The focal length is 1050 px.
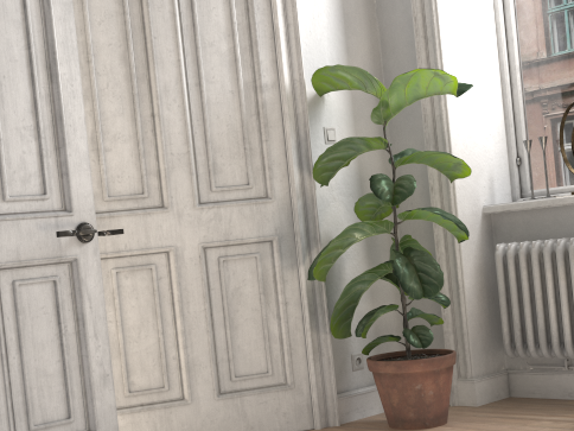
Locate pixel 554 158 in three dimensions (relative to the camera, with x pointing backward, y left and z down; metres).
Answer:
(-5.27, -1.29, -0.27)

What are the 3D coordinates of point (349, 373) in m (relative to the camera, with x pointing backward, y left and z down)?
(-4.98, -0.29, 0.75)

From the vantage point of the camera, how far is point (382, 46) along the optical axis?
17.5 feet

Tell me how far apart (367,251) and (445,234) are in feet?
1.24

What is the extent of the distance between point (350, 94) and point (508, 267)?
1.11m

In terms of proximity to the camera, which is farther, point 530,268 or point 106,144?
point 530,268

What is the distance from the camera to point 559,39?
5227 mm

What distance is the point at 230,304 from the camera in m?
4.71

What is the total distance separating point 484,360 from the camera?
5.12 meters

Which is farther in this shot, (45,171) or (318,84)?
(318,84)

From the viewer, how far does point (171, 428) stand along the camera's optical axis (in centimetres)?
455

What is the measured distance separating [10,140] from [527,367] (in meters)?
2.74

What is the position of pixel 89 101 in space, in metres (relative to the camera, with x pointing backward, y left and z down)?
(-4.53, 0.85, -0.49)

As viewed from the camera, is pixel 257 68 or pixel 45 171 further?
pixel 257 68

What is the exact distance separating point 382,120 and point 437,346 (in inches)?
46.9

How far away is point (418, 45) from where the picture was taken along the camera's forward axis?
513 centimetres

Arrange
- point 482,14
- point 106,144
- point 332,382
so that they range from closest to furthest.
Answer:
point 106,144, point 332,382, point 482,14

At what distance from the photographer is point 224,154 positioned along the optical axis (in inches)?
187

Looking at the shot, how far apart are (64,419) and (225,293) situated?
3.49 feet

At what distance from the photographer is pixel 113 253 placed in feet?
14.8

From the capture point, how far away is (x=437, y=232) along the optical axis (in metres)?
5.11

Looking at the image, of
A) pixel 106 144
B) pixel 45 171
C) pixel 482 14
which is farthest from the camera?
pixel 482 14

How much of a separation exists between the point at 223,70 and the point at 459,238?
50.4 inches
